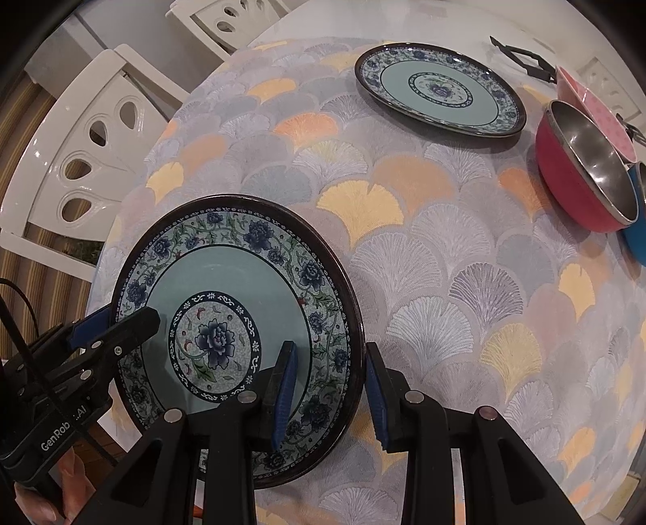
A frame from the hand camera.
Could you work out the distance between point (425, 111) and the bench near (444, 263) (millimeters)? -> ~151 millimeters
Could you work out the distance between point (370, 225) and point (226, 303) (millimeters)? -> ~102 millimeters
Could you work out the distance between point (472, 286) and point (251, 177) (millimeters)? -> ~183 millimeters
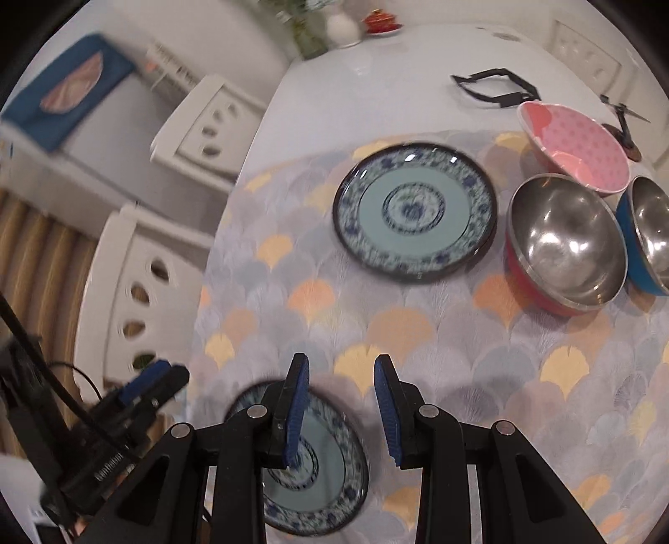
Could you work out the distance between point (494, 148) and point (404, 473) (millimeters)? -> ~383 millimeters
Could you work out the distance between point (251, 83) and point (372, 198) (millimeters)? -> ~639 millimeters
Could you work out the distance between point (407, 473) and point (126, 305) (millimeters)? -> ~448 millimeters
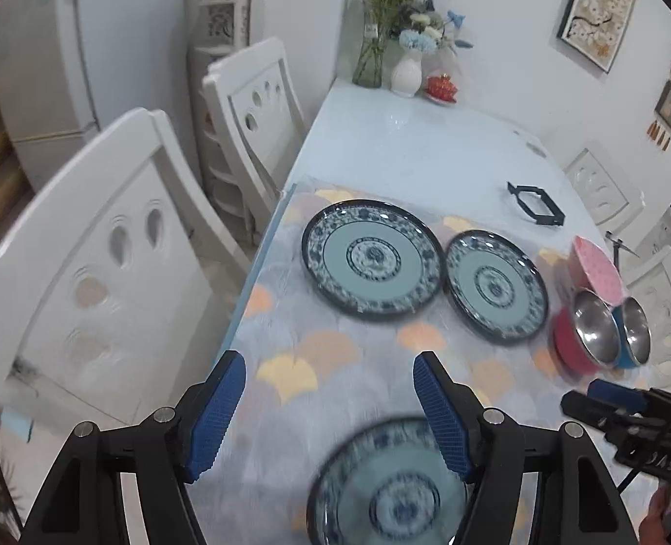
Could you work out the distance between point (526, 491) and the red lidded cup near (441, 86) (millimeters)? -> ~974 millimeters
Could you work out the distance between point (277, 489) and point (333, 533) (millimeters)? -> ~60 millimeters
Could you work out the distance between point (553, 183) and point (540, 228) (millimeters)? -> ~305 millimeters
